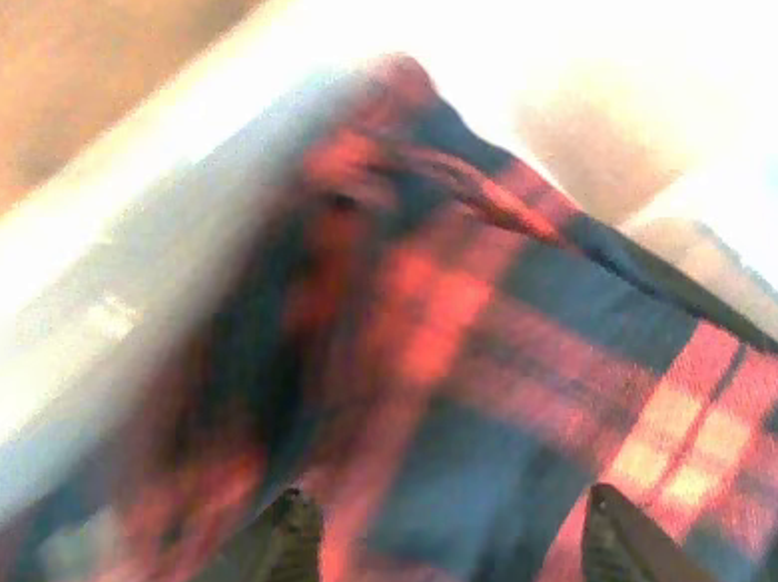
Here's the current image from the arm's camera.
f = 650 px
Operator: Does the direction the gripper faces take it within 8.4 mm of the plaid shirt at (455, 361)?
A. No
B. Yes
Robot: A
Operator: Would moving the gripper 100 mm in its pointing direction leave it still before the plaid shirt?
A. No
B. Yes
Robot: A
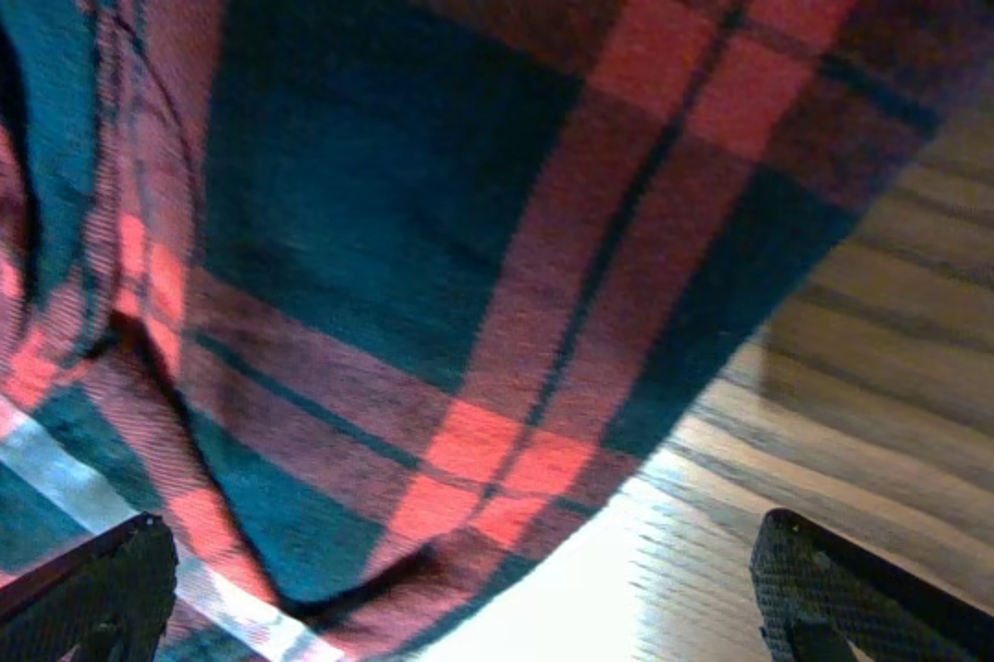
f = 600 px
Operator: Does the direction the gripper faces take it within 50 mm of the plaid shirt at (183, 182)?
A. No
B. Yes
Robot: A
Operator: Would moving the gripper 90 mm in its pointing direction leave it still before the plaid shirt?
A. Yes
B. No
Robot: B
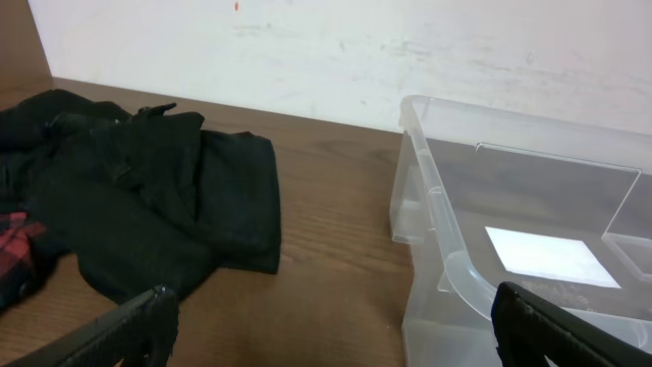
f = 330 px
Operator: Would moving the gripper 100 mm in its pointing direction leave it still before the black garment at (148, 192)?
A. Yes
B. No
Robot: A
